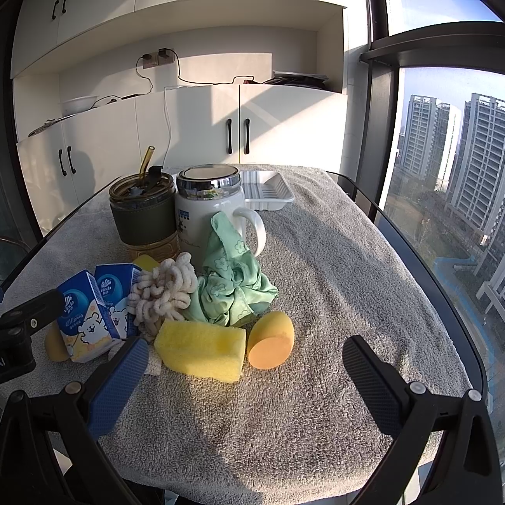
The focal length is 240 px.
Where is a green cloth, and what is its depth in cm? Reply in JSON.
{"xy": [232, 291], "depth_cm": 21.5}
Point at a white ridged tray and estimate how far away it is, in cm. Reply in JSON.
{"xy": [267, 190], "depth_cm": 52.6}
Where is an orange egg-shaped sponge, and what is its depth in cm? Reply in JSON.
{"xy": [271, 339], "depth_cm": 18.3}
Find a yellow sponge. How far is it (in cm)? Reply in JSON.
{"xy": [200, 349], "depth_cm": 15.7}
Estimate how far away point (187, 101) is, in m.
0.663
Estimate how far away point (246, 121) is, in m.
0.713
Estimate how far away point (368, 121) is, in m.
0.626
